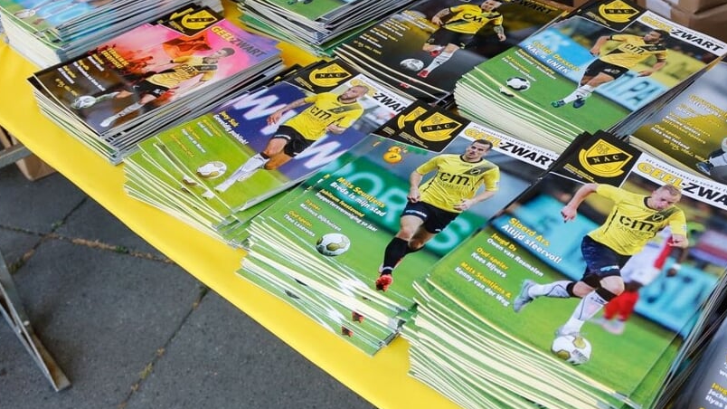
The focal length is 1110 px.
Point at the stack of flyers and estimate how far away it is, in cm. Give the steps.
Position in the image: (388, 218)
Opposite edges: (276, 294), (513, 137)
Apparent size = √((513 − 276)² + (294 − 137)²) = 284 px
Physical size ≈ 35.5 cm
Distance = focal length × physical size ÷ apparent size = 1110 × 35.5 ÷ 284 = 138.8 cm
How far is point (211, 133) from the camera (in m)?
1.558
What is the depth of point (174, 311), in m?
2.247
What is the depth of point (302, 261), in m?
1.356
